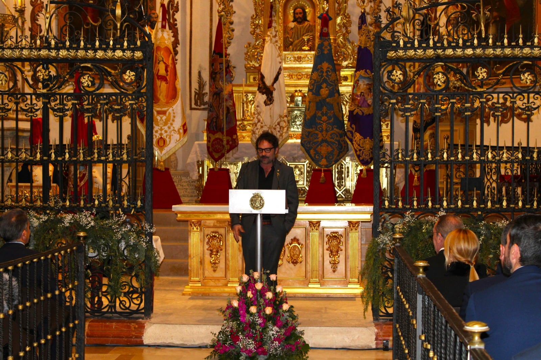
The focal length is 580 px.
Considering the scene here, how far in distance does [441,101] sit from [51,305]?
150 inches

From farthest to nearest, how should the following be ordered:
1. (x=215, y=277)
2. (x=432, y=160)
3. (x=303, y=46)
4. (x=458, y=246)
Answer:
(x=303, y=46)
(x=215, y=277)
(x=432, y=160)
(x=458, y=246)

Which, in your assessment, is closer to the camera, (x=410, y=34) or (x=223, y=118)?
(x=223, y=118)

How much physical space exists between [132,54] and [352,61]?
22.7ft

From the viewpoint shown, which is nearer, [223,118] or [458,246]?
[458,246]

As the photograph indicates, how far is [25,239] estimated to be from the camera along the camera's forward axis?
388 centimetres

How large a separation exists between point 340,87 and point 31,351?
8836 millimetres

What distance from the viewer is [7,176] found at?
32.9 feet

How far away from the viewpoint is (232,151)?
10.1m

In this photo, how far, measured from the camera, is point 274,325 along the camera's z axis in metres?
4.16

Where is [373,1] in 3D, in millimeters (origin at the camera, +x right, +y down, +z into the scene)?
(2024, -3508, 11367)

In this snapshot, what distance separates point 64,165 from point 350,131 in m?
3.75

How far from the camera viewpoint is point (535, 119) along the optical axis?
1098cm

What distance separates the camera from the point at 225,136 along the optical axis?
9289 millimetres

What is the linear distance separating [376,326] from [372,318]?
35cm

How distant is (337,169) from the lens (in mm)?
10258

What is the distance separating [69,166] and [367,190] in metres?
4.37

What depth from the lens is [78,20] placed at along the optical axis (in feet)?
41.3

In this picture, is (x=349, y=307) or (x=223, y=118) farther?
(x=223, y=118)

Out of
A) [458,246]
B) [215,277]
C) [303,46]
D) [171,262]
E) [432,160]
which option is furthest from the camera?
[303,46]

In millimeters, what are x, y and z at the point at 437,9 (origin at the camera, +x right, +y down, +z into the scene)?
(3256, -3329, 11320)

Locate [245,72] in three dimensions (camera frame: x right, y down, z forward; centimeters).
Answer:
(-54, -231, 1250)

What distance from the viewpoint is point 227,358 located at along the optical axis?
4145 millimetres
